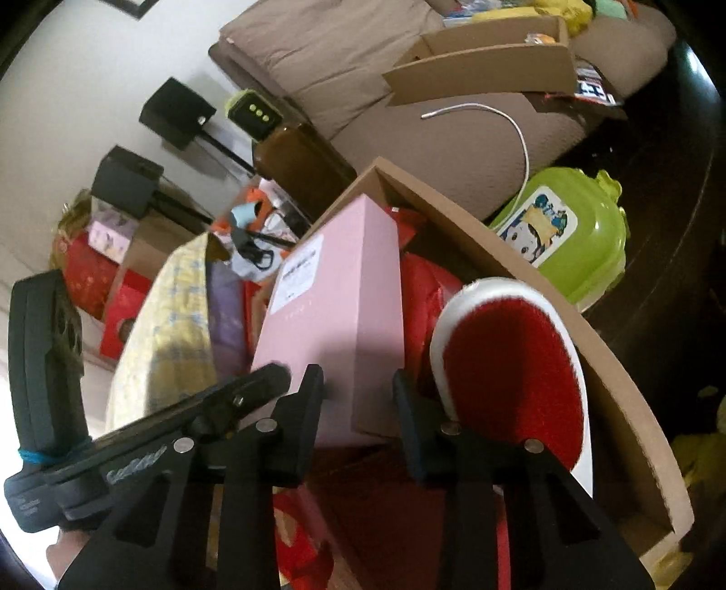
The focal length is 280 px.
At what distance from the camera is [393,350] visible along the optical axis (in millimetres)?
143

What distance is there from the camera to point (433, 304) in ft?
0.56

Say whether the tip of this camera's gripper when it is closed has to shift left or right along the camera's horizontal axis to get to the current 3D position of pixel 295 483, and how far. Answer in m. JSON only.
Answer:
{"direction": "left", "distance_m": 0.017}

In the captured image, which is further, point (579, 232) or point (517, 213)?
point (517, 213)

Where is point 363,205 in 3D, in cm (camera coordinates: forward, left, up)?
(20.3, -0.5, 7.3)

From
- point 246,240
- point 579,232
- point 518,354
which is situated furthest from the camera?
point 246,240

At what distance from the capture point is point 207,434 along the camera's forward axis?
3.17 inches

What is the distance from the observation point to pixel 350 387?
11.8 cm

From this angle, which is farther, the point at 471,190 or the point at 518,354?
the point at 471,190

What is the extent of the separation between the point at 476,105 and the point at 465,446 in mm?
489

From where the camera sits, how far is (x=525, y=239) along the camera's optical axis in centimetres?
35.7

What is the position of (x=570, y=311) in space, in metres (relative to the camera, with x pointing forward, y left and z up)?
(0.102, -0.099, -0.005)

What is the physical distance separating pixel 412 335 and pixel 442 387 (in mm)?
71

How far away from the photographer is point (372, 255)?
0.17 metres

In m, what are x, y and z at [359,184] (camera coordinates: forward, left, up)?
(0.288, -0.003, 0.129)

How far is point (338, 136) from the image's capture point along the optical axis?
58.8 centimetres

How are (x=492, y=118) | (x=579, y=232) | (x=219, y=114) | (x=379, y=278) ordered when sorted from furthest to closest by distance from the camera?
(x=219, y=114), (x=492, y=118), (x=579, y=232), (x=379, y=278)

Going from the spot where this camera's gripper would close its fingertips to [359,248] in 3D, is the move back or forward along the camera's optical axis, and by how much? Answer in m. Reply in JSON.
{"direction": "forward", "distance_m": 0.042}

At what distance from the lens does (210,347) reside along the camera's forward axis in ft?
0.80

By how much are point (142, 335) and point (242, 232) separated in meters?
0.39

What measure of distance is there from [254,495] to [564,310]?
13.8 cm

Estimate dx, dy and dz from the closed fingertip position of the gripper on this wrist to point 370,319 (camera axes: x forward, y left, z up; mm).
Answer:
(15, -6, 27)

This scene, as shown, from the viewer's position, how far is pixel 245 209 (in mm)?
642

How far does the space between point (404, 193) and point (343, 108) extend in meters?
0.50

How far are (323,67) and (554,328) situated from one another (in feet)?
2.43

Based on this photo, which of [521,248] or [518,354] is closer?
[518,354]

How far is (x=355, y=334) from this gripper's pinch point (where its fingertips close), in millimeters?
21
